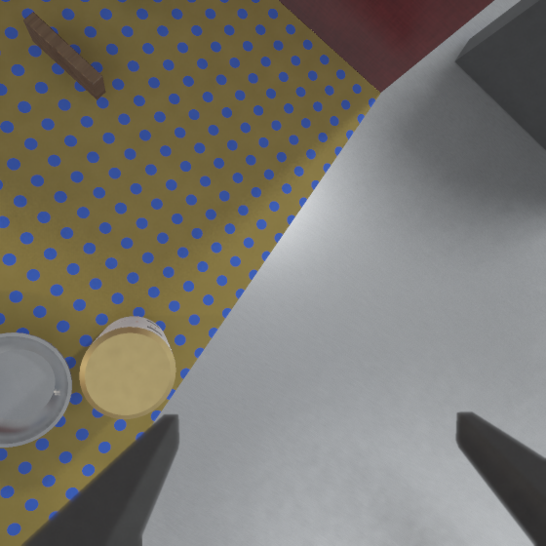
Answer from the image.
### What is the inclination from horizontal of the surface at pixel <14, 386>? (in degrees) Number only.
0

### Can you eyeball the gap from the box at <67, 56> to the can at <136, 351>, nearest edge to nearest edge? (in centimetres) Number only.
21

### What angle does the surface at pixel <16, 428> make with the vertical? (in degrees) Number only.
49

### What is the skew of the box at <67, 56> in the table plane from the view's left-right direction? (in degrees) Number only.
41

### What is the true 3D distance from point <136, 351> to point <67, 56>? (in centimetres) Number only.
27

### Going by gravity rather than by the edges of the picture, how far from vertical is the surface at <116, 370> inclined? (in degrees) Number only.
90

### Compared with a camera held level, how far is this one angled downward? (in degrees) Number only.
74

